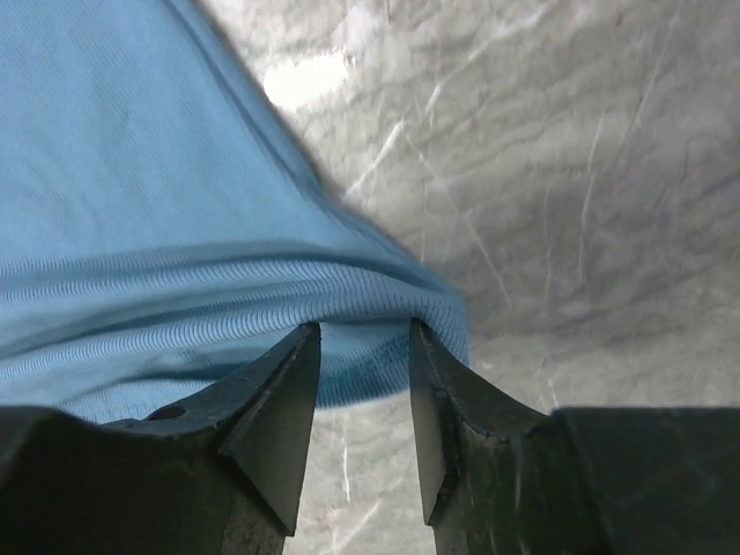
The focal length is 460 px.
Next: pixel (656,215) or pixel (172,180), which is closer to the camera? pixel (656,215)
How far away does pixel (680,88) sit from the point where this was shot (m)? 0.120 metres
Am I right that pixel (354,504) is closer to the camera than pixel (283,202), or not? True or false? false
